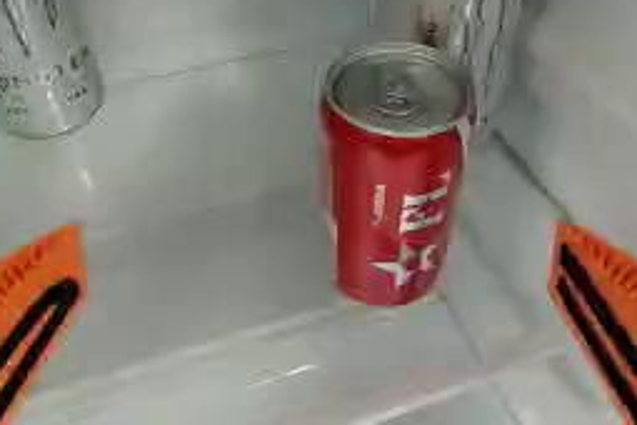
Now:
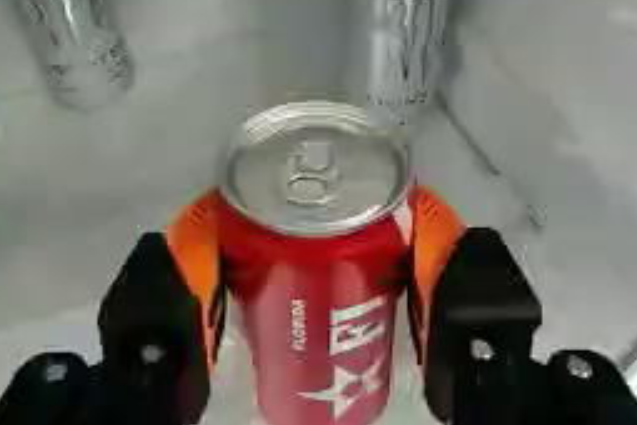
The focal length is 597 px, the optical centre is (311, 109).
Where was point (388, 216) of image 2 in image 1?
moved
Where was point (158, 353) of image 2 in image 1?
on the gripper
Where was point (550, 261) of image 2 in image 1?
out of view
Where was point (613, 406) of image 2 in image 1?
on the gripper
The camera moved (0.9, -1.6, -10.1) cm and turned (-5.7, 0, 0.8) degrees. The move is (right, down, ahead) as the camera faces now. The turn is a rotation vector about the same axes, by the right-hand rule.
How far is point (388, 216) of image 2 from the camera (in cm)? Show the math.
In image 1: it moved, so can't triangulate
Depth ≈ 15.5 cm
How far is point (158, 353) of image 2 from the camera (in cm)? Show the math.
In image 1: it moves with the camera, so can't triangulate
Depth ≈ 12.4 cm
